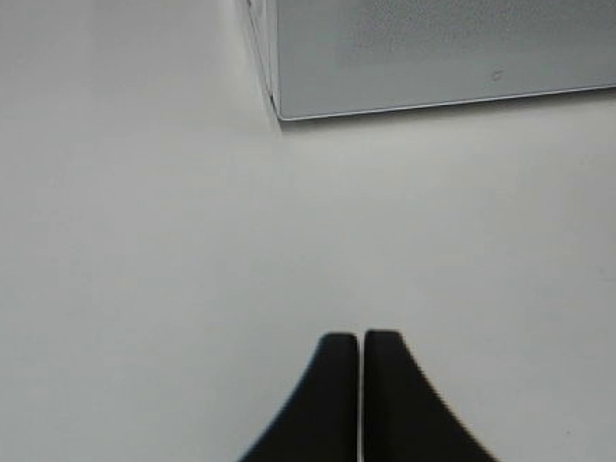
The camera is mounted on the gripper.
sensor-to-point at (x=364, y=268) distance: 453 millimeters
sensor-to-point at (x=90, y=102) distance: 557 millimeters
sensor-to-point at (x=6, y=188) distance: 497 millimeters
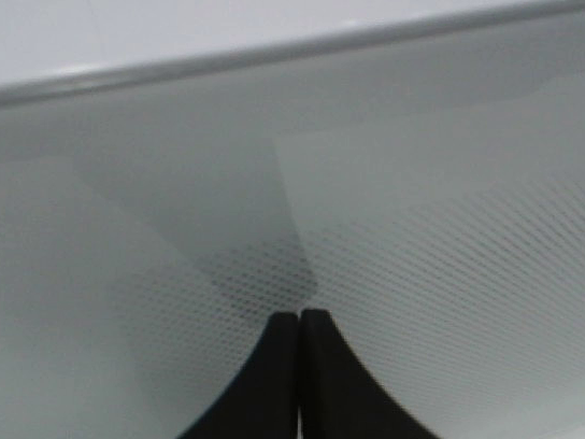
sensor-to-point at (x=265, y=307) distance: 136 millimeters
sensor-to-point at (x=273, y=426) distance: 73 millimeters
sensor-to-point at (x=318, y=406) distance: 81 millimeters
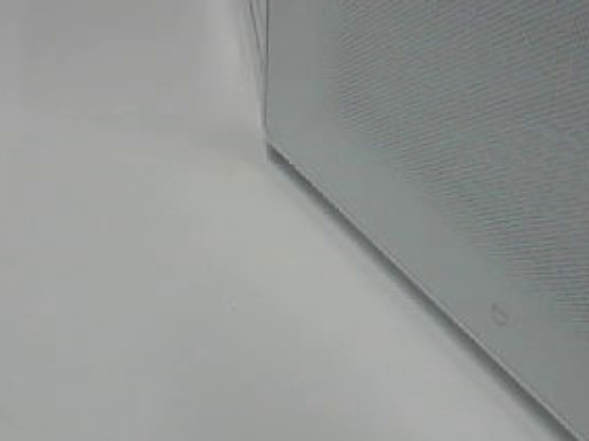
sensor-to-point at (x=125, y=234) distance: 505 millimeters
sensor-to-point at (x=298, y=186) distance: 535 millimeters
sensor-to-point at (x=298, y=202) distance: 526 millimeters
